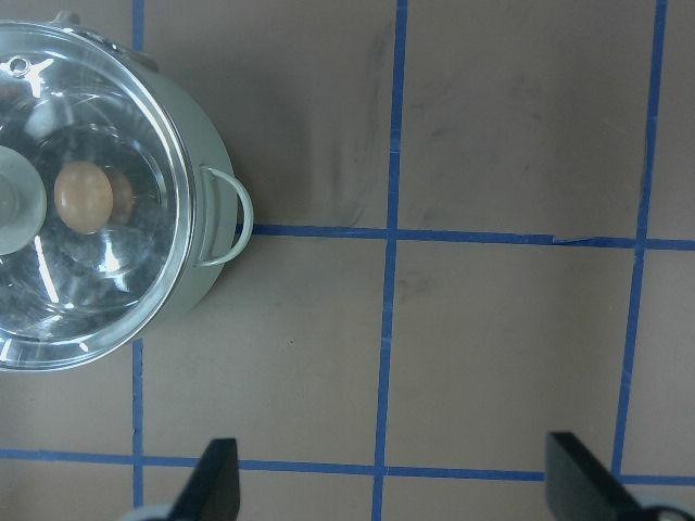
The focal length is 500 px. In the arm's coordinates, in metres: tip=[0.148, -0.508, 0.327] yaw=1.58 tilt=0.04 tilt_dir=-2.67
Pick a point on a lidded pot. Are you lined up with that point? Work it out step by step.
Lidded pot: at (205, 255)
Where the gripper would land: (370, 302)
Error right in the picture ≈ -0.122 m
Error up in the picture ≈ 0.052 m
Picture right, in the arm's axes = (cos(yaw), sin(yaw)) = (cos(1.58), sin(1.58)) = (-0.009, 1.000)
Picture up, in the arm's axes = (-sin(yaw), cos(yaw)) = (-1.000, -0.009)
Move = error right × picture right + error up × picture up = -0.122 × (-0.009, 1.000) + 0.052 × (-1.000, -0.009) = (-0.051, -0.122) m
New position = tip + move = (0.148, -0.508) + (-0.051, -0.122) = (0.097, -0.630) m
Distance to move = √((-0.051)² + (-0.122)²) = 0.132 m
Lined up (within 0.02 m)? 0.132 ≥ 0.02, so no
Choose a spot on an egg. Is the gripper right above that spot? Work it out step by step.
Egg: at (83, 197)
Where the gripper would land: (370, 302)
Error right in the picture ≈ -0.226 m
Error up in the picture ≈ 0.099 m
Picture right, in the arm's axes = (cos(yaw), sin(yaw)) = (cos(1.58), sin(1.58)) = (-0.009, 1.000)
Picture up, in the arm's axes = (-sin(yaw), cos(yaw)) = (-1.000, -0.009)
Move = error right × picture right + error up × picture up = -0.226 × (-0.009, 1.000) + 0.099 × (-1.000, -0.009) = (-0.097, -0.227) m
New position = tip + move = (0.148, -0.508) + (-0.097, -0.227) = (0.051, -0.735) m
Distance to move = √((-0.097)² + (-0.227)²) = 0.247 m
Lined up (within 0.02 m)? 0.247 ≥ 0.02, so no
